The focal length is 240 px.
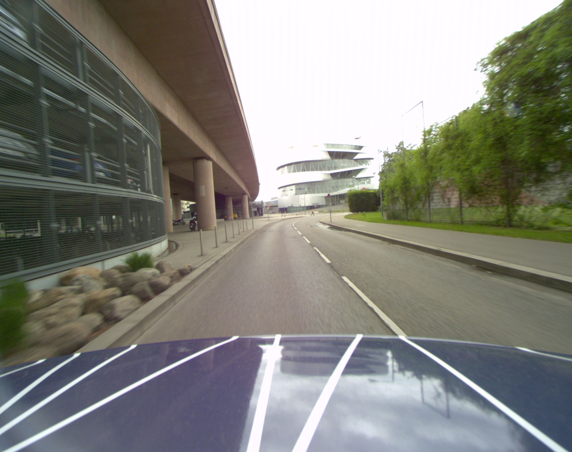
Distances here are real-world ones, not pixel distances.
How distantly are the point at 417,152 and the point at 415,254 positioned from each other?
9.88m

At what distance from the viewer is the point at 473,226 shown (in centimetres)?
1296

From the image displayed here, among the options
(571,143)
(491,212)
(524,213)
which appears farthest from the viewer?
(491,212)

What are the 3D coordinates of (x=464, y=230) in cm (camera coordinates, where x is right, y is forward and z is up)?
(869, 1211, -20)

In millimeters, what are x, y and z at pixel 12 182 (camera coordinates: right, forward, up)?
(-4976, 4164, 784)

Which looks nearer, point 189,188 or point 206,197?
point 206,197

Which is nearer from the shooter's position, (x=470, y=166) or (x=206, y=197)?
(x=470, y=166)

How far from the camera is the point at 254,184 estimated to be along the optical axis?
7463cm

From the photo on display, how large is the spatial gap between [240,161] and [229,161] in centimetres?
198

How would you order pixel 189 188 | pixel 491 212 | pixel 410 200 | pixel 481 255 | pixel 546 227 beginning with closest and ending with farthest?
pixel 481 255 < pixel 546 227 < pixel 491 212 < pixel 410 200 < pixel 189 188

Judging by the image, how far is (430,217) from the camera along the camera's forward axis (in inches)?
628

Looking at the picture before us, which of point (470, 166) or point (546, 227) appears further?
point (470, 166)

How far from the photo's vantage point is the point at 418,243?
9944 millimetres

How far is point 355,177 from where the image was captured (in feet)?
179

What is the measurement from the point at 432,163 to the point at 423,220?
13.3 ft

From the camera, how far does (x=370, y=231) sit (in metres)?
15.4

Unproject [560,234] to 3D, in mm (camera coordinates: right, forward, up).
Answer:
(10187, 9357, -302)

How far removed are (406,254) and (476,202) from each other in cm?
641

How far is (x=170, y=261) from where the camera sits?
8.80 metres

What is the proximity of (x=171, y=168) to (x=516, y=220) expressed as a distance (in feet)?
98.7

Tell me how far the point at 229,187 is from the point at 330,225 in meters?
35.3

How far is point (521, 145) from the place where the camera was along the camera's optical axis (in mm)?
9351

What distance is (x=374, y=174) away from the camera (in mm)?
43567
